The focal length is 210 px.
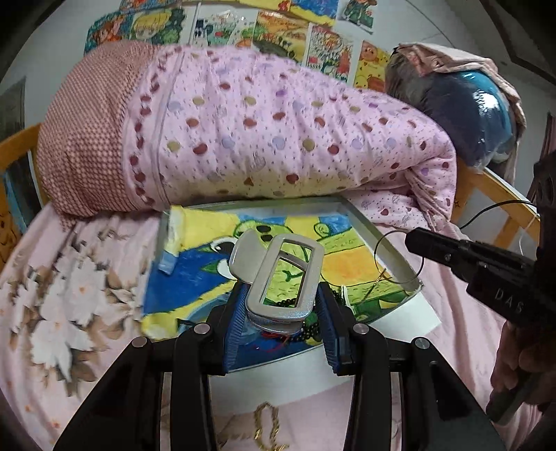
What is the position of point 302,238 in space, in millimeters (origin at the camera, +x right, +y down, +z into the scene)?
(16, 3, 142)

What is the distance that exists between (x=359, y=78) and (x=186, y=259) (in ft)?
4.124

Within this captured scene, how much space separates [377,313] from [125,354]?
0.885 ft

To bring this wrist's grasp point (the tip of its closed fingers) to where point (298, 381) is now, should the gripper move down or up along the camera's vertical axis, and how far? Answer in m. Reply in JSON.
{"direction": "down", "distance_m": 0.118}

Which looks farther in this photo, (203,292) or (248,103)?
(248,103)

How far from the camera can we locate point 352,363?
64 mm

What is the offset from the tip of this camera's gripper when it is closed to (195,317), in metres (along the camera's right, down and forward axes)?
(-0.079, 0.045, 0.050)

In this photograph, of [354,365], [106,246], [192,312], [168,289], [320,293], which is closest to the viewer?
[354,365]

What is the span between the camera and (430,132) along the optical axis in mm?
303

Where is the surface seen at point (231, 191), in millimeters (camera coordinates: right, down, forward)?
(-75, -67, 329)

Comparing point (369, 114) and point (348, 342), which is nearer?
point (348, 342)

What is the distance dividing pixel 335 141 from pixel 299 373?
30.9 centimetres

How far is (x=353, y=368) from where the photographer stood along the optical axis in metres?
0.064

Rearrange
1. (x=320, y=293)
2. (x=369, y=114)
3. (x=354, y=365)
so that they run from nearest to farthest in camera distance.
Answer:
(x=354, y=365) → (x=320, y=293) → (x=369, y=114)

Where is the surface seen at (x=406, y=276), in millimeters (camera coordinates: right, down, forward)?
(207, 69, 298)

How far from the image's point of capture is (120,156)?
0.229 meters

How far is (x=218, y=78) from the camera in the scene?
26.9 cm

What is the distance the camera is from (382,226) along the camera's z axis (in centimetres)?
43.3

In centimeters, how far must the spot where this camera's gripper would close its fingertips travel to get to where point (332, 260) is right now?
21.6

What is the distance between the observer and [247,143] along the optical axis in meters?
0.269

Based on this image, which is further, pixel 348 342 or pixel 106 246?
pixel 106 246

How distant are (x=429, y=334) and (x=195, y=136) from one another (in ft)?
1.454

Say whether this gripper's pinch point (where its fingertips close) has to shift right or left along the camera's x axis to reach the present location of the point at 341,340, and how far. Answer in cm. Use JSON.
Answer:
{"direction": "right", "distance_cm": 2.4}

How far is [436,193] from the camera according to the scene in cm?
38.1

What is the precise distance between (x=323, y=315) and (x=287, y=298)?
0.174m

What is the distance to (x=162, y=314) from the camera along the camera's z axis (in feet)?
0.613

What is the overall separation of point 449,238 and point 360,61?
1.247 metres
